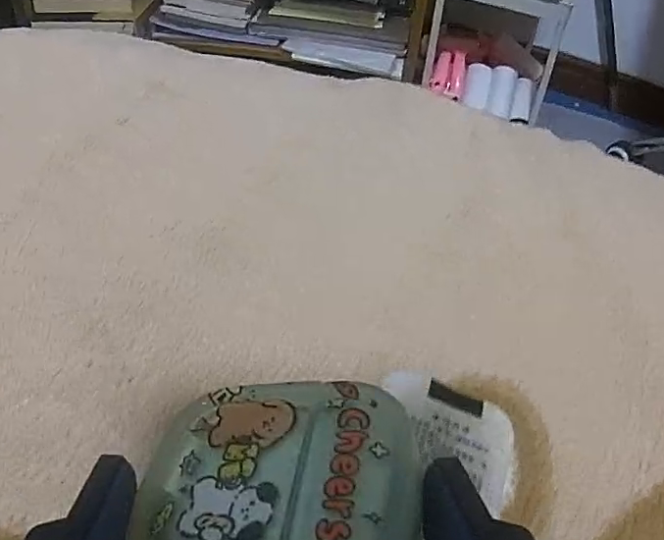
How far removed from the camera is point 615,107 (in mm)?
1121

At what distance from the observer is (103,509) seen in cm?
9.1

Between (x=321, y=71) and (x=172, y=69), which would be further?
(x=321, y=71)

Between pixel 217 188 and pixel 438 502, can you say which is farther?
pixel 217 188

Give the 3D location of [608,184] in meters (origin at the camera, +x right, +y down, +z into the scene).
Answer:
(0.131, -0.042, 0.263)

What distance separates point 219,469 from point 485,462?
7.0cm

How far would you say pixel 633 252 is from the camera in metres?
0.232

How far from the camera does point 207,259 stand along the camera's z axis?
0.667 feet

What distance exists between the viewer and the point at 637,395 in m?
0.184

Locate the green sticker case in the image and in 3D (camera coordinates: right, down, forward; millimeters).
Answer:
(281, 512), at (-8, 42, 100)

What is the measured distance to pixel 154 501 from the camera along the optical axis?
10.8 cm

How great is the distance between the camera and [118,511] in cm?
9.8

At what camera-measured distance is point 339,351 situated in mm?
184

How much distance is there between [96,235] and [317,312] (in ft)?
0.278

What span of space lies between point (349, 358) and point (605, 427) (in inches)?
3.39

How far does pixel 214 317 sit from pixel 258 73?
155 millimetres

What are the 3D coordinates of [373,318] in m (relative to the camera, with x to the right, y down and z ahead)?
(0.013, 0.016, 0.194)

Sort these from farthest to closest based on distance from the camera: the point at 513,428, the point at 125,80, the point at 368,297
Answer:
1. the point at 125,80
2. the point at 368,297
3. the point at 513,428
